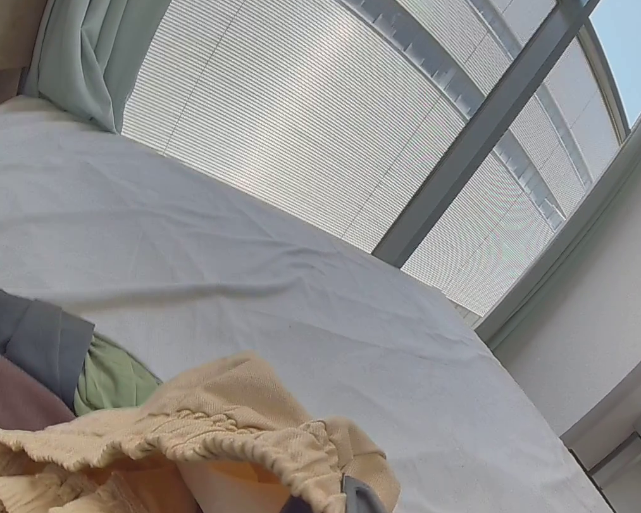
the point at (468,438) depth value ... 57 centimetres
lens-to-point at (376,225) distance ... 158 centimetres
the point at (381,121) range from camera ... 131 centimetres
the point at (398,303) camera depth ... 108 centimetres
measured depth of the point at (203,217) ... 75 centimetres
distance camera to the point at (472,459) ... 51 centimetres
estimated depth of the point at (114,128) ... 87 centimetres
